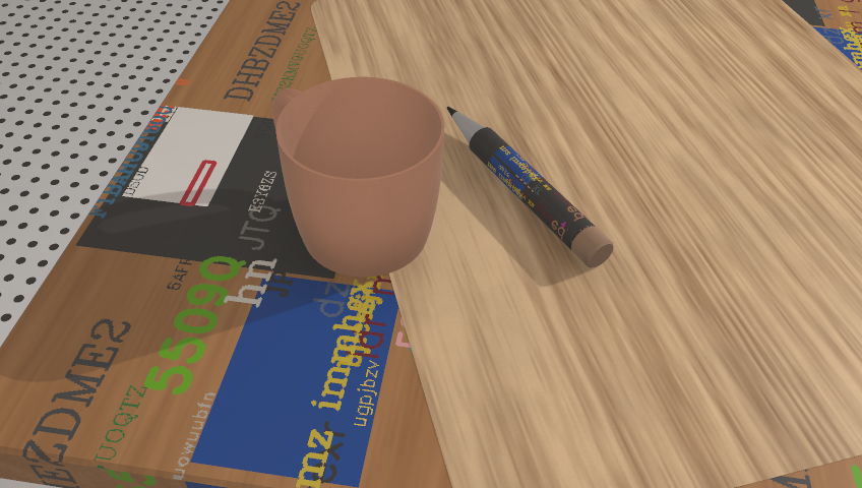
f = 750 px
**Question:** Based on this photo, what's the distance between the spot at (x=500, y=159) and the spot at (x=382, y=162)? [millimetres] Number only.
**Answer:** 65

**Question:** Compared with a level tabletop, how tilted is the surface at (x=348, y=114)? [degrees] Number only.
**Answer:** 88

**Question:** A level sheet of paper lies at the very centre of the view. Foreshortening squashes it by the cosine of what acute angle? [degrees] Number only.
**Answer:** 43

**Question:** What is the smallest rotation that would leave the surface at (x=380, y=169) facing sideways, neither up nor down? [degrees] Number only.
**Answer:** 9

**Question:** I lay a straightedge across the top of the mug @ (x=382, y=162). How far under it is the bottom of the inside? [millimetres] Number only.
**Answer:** 64

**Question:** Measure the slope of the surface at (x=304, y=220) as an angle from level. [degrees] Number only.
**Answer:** 85

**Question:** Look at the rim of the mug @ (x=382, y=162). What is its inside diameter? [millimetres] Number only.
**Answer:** 74

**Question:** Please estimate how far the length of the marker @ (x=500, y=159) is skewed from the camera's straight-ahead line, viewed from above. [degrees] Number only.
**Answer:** 34

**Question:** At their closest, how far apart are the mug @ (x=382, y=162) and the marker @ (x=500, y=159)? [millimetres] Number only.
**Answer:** 45

